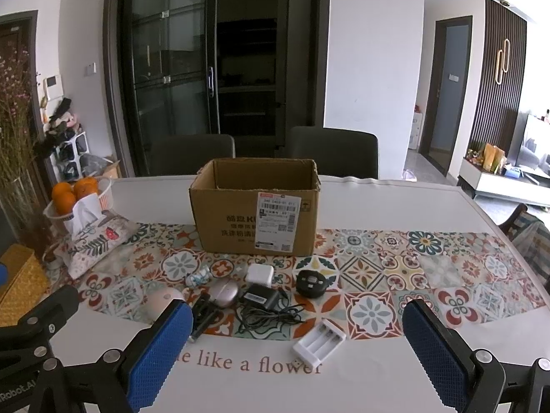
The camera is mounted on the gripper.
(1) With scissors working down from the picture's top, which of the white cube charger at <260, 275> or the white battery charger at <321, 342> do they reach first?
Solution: the white cube charger
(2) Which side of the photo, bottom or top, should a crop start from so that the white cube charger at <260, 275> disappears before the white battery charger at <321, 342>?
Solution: top
